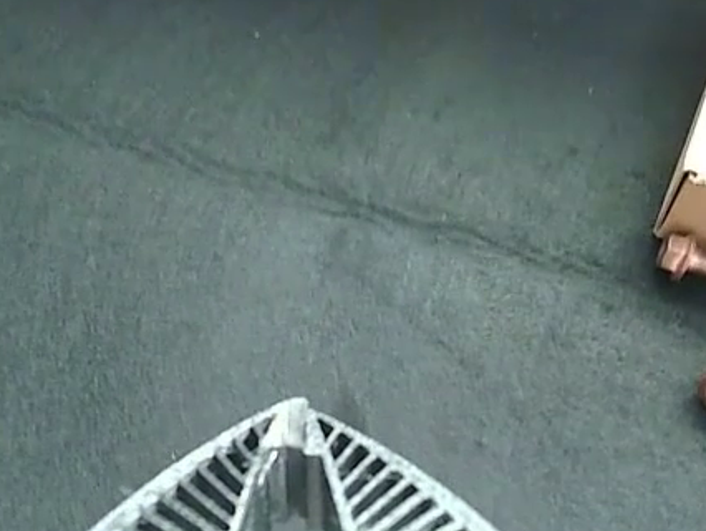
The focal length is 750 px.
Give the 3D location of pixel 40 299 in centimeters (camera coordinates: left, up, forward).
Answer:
(12.5, -1.4, 30.3)

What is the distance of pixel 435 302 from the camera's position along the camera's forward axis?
300 mm

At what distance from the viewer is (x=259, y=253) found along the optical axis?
313 mm

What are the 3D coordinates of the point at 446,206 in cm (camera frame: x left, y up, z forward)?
(-4.0, 2.5, 32.6)

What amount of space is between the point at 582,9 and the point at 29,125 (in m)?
0.276

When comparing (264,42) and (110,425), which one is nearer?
(110,425)

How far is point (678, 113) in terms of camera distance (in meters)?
0.355

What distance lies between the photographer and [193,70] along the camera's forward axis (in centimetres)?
36.9

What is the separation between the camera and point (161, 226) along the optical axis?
32.1 centimetres

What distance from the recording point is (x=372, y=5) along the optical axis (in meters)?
0.392

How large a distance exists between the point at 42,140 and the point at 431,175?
0.176 metres

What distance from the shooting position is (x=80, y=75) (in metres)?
0.368

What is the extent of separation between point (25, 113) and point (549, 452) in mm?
275

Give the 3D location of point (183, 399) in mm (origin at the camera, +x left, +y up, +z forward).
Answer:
(63, -50, 279)

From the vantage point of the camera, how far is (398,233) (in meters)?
0.318

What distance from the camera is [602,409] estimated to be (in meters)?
0.276

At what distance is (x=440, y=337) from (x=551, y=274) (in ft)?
0.180

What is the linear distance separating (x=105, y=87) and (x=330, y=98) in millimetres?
107

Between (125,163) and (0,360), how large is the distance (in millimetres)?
101

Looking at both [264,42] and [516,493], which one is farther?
[264,42]
